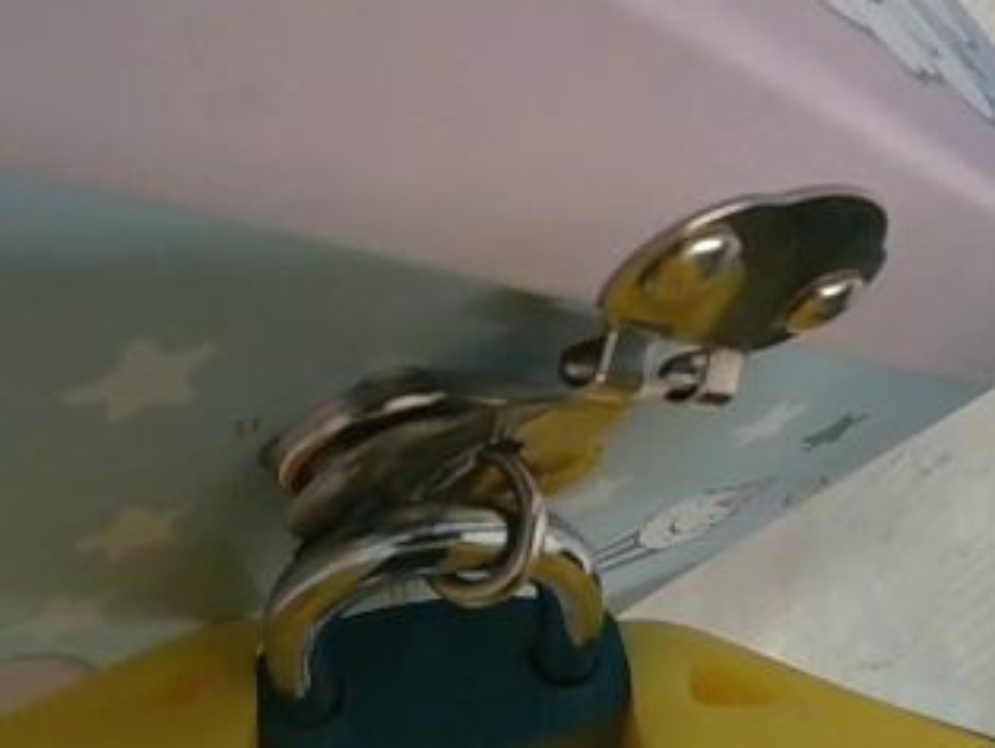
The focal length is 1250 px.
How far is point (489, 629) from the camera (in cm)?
8.1
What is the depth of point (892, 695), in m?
0.419
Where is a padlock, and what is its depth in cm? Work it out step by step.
Pixel: (438, 740)
Edges: (261, 698), (629, 698)
Apparent size = 629 - 261 = 368 px
Actual size ≈ 2.3 cm
Distance = focal length × actual size / apparent size = 1250 × 2.3 / 368 = 7.8 cm
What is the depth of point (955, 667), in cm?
46.8
